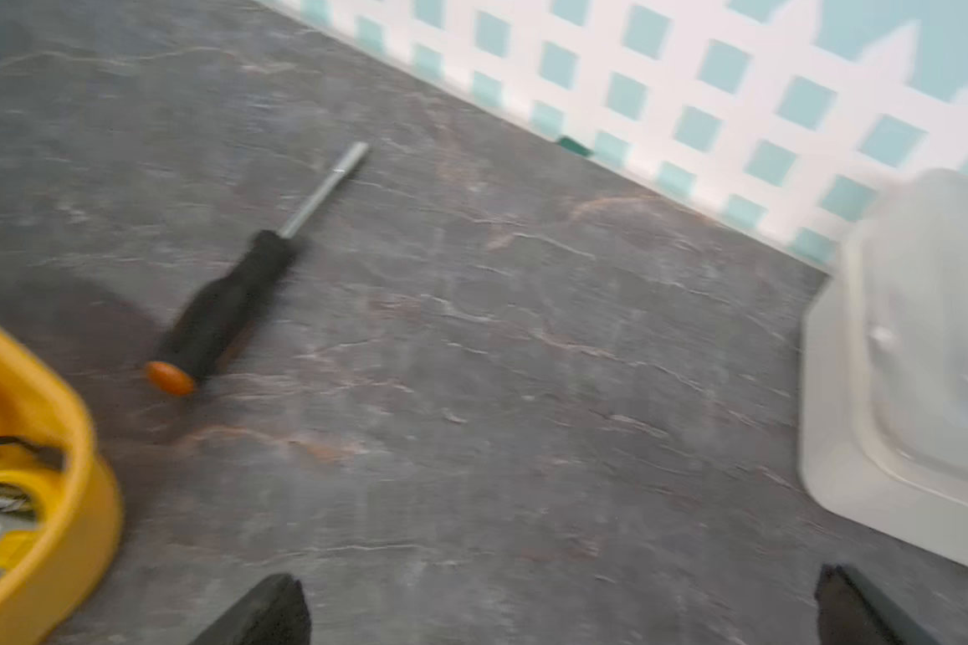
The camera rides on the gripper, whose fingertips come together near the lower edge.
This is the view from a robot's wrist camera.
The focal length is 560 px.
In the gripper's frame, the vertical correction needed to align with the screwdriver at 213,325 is 5.1 centimetres down.
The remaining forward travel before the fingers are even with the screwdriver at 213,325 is 18.3 centimetres.
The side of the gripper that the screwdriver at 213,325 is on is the left.
